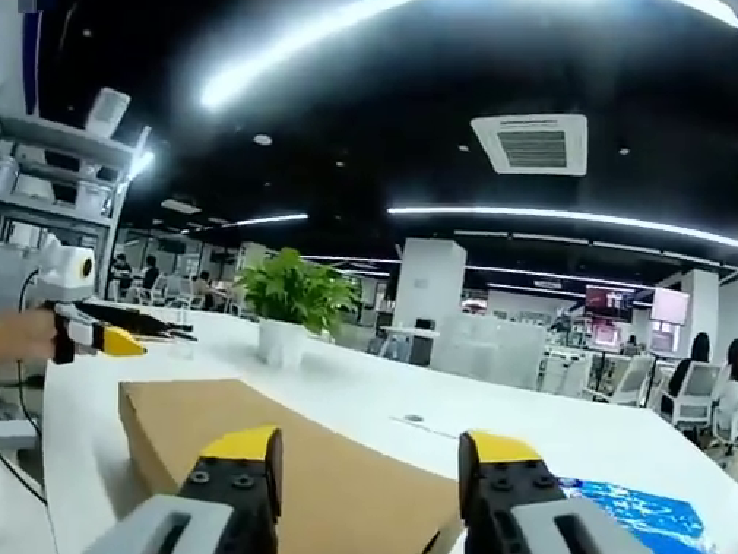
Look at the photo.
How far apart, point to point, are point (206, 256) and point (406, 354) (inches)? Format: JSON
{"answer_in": 155.1}

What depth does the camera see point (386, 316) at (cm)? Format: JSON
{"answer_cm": 533.1}

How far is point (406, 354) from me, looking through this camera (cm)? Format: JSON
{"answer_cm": 418.1}

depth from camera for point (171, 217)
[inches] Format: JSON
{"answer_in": 189.7}

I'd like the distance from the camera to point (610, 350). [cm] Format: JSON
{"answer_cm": 249.6}

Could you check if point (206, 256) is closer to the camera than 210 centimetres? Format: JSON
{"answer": false}

